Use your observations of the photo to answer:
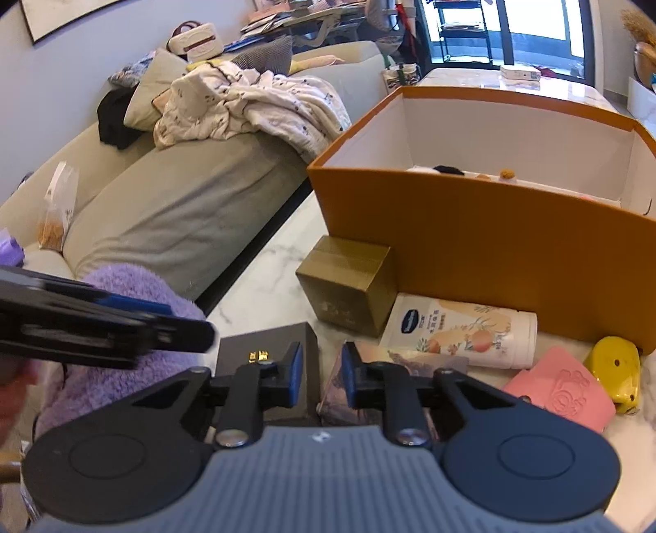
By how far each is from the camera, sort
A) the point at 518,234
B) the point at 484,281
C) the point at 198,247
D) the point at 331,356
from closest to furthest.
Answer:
the point at 518,234
the point at 484,281
the point at 331,356
the point at 198,247

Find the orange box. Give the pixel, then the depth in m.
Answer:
(483, 242), 0.165 m

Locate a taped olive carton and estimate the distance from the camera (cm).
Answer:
[348, 283], 19.9 cm

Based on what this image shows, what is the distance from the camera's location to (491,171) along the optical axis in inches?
12.83

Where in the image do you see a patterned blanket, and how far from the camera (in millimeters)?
(250,103), 741 millimeters

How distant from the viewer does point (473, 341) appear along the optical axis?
0.593 feet

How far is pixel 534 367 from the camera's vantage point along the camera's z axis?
0.159 meters

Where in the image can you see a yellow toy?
(614, 369)

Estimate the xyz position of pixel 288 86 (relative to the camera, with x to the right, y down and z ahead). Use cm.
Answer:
(-11.8, -59.6, 84.1)

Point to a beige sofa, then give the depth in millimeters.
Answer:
[180,205], 666 millimeters

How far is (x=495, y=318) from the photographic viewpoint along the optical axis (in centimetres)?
18.2

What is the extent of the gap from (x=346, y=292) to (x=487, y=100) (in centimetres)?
26.9

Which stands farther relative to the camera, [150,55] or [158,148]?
[150,55]

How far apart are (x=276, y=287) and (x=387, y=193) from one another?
16.1 cm

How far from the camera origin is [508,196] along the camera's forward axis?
0.136m

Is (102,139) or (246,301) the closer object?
(246,301)

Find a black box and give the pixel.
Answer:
(273,340)

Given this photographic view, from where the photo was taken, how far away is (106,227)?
1.990 feet

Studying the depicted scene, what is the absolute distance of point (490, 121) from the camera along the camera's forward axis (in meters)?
0.279

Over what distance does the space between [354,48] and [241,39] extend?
2.371 feet

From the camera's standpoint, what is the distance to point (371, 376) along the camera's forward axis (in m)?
0.089

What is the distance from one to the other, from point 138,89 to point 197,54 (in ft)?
1.668

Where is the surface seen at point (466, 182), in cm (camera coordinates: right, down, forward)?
(7.5, -4.8, 14.5)
